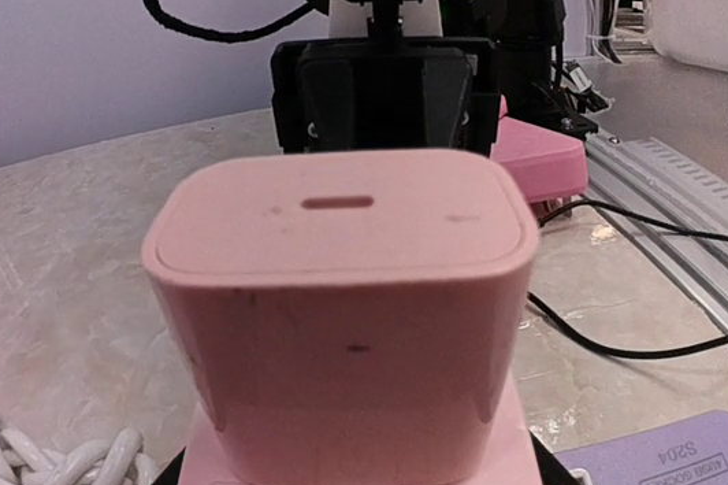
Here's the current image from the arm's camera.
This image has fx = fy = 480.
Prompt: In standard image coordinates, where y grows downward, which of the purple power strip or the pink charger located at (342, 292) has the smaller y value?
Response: the pink charger

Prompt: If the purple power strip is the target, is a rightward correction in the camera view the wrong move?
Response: no

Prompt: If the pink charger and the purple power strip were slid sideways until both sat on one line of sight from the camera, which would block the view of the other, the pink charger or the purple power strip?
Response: the pink charger

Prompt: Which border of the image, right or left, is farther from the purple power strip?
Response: left

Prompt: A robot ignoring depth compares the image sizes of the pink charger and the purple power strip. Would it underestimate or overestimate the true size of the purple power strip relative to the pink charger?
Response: underestimate

